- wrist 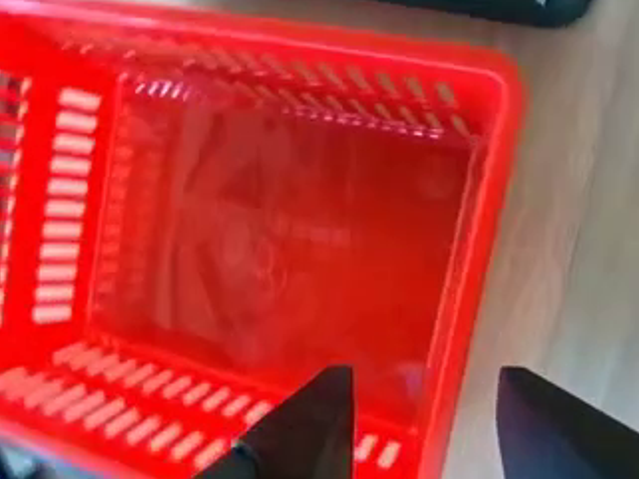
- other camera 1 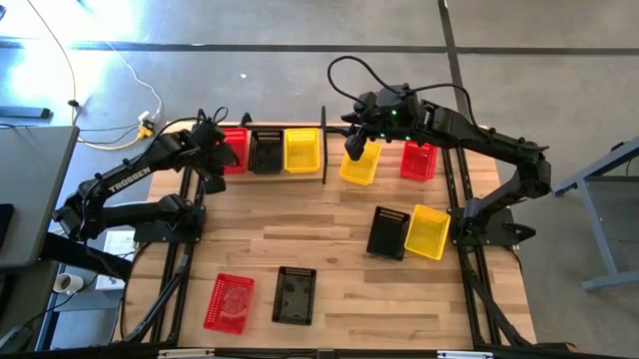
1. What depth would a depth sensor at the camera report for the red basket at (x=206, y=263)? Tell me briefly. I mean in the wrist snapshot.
Roughly 23.6 centimetres from the viewpoint.
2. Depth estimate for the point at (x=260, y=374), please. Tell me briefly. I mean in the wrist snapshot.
Its depth is about 22.7 centimetres.
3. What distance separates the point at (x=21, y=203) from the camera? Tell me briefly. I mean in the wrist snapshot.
Around 22.1 centimetres.
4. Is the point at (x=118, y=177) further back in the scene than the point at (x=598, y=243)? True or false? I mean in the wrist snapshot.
True
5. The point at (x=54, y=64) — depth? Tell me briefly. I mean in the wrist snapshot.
Somewhere near 22.4 centimetres.
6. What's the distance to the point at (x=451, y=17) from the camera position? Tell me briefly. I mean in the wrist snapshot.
It's roughly 22.4 centimetres from the lens.
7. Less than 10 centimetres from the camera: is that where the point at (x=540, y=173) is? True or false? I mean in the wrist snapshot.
False
